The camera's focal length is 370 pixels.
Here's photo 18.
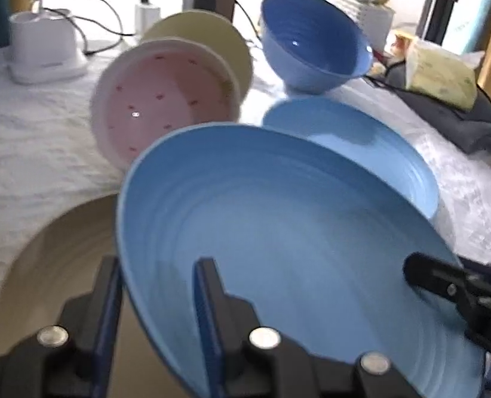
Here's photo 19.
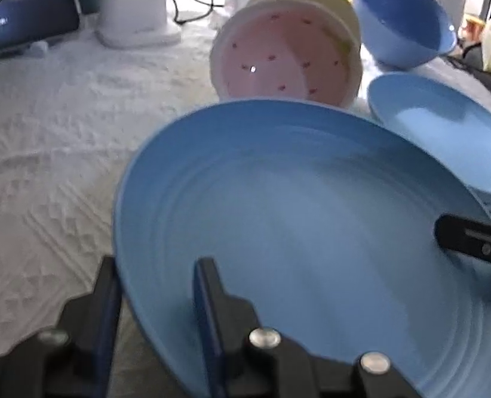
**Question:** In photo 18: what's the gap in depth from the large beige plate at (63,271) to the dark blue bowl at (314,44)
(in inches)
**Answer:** About 11.7 inches

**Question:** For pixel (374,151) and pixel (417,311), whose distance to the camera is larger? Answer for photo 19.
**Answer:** Pixel (374,151)

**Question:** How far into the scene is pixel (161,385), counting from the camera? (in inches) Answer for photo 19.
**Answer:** About 5.8 inches

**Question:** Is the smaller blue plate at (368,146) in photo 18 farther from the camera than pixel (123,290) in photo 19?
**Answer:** Yes

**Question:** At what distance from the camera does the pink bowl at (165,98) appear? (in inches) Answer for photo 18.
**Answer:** About 12.7 inches

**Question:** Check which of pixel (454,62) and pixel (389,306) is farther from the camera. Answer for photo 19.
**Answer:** Pixel (454,62)

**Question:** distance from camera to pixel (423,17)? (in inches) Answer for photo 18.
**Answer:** About 41.2 inches

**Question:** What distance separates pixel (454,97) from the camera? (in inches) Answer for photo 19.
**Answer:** About 14.9 inches

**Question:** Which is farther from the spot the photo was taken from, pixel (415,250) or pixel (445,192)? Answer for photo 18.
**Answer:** Pixel (445,192)

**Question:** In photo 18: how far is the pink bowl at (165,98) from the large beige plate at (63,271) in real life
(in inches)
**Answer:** About 7.4 inches

